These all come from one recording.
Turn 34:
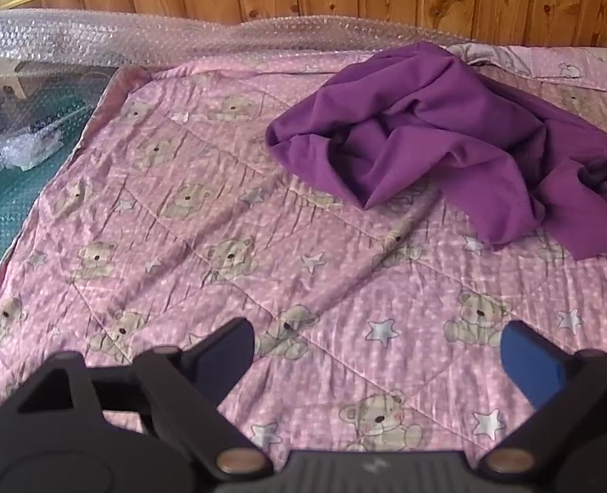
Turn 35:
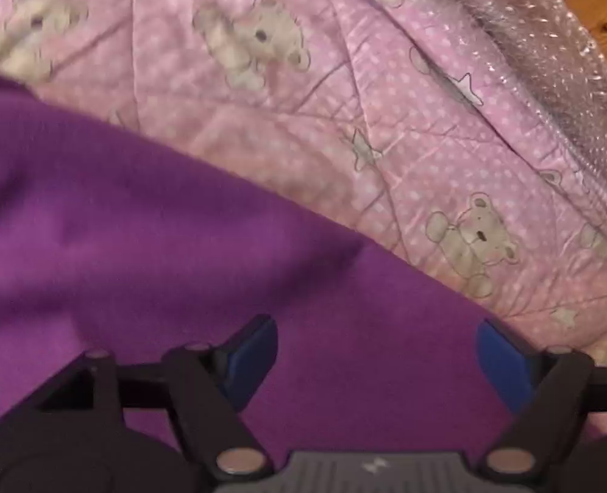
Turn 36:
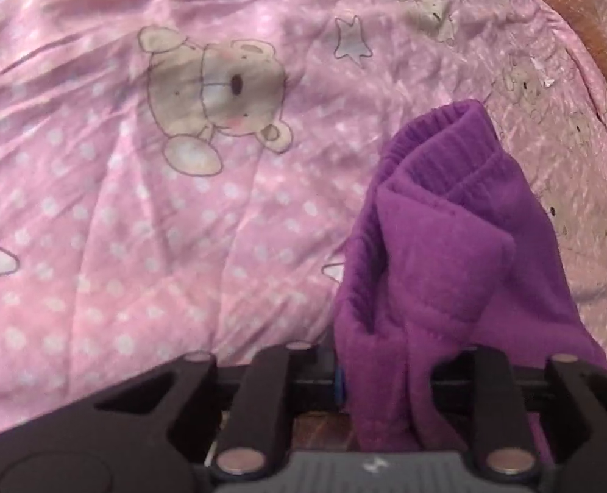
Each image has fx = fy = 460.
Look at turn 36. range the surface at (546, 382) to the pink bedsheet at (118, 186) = 0.124m
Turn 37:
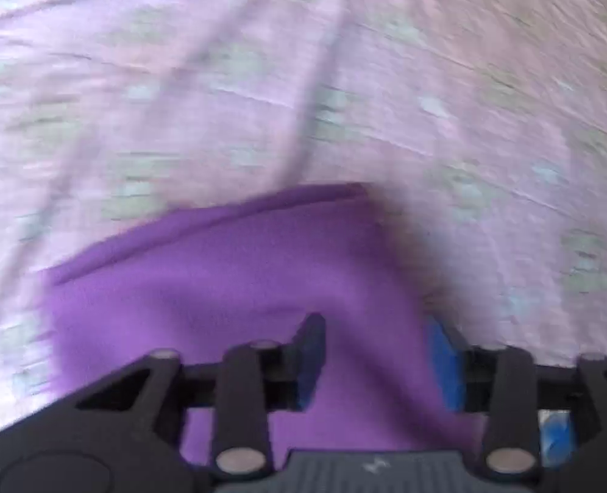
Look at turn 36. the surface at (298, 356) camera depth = 0.101m
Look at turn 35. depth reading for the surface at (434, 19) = 0.244m
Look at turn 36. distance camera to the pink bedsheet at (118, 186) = 0.128m
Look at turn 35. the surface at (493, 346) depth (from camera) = 0.118m
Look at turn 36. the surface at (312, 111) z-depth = 0.184m
